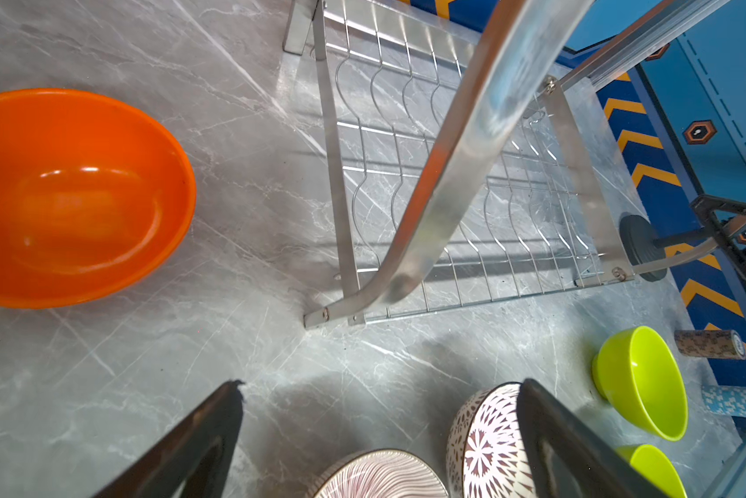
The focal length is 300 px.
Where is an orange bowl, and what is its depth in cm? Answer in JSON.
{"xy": [73, 197], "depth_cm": 17.5}
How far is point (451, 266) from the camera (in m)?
0.323
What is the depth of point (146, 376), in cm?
18.4
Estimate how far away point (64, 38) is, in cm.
22.0
